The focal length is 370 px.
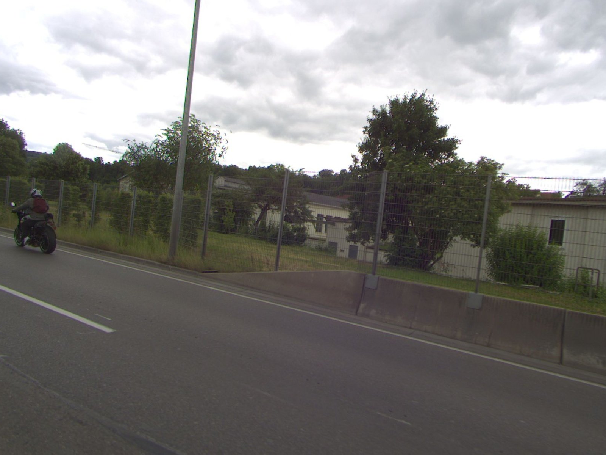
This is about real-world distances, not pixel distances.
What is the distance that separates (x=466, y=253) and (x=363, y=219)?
34.1 feet

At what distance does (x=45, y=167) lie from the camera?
61.1 metres

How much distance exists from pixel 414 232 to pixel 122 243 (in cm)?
1060

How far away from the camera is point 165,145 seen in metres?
45.8

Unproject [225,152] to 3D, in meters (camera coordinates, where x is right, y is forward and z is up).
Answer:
(-9.71, 47.99, 9.02)

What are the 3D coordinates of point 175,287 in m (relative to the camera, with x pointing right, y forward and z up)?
(-2.72, 8.16, -1.23)

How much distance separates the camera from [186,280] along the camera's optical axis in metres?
9.33

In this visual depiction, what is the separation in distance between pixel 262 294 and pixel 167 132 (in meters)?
39.4

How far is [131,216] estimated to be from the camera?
45.3 ft

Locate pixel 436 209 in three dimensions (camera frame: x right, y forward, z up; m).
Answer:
(5.06, 13.84, 0.67)

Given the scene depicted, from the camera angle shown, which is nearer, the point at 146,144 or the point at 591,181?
the point at 591,181

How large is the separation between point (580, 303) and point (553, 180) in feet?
18.5

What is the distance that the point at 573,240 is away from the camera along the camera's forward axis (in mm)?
19093

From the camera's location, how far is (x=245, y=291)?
28.3 feet

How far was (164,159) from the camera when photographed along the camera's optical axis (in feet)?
138

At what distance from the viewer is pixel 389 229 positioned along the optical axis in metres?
18.5

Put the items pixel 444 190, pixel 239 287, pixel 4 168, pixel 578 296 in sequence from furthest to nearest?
1. pixel 4 168
2. pixel 444 190
3. pixel 578 296
4. pixel 239 287

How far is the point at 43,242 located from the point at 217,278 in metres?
5.08

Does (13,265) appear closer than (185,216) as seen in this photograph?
Yes

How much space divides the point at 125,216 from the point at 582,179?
15.6 meters

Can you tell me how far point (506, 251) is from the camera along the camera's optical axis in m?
12.5

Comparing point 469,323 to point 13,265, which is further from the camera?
point 13,265

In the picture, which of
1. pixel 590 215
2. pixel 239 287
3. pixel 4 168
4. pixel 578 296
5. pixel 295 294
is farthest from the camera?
pixel 4 168
